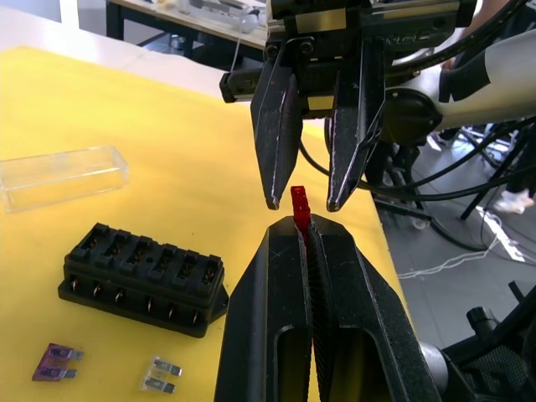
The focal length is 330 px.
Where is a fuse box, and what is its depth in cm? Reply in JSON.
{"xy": [143, 277], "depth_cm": 20.0}
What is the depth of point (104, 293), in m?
0.203
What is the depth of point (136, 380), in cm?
18.3
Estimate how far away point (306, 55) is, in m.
0.138
